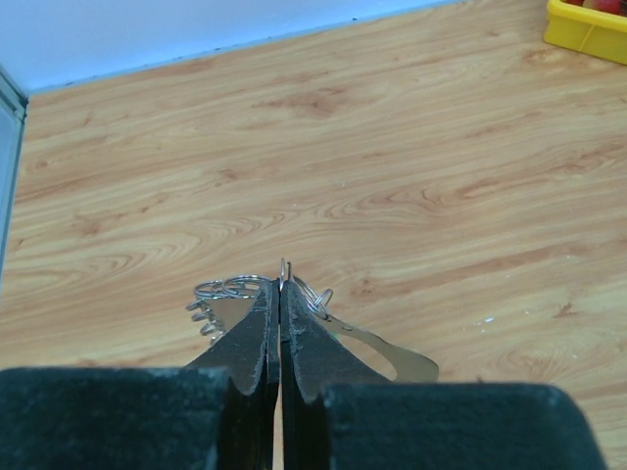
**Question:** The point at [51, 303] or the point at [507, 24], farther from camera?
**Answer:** point at [507, 24]

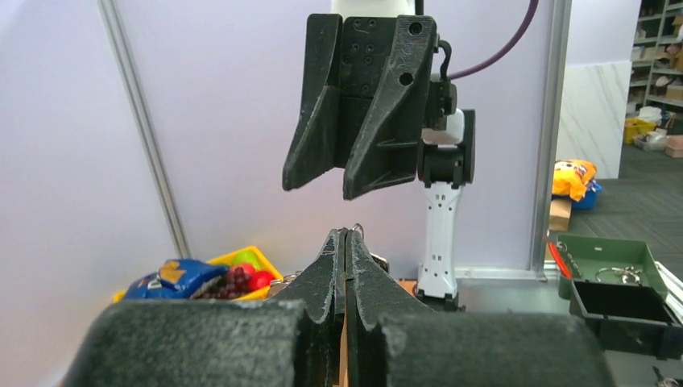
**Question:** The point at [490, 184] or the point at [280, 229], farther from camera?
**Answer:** point at [280, 229]

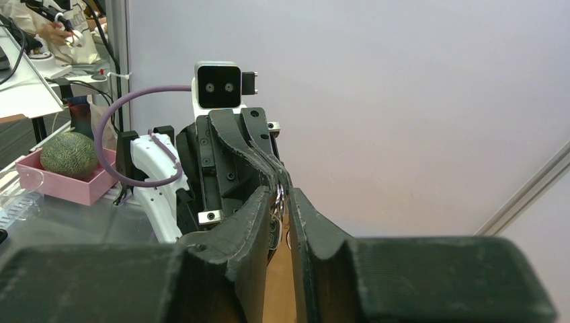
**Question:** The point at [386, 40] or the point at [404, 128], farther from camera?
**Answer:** point at [404, 128]

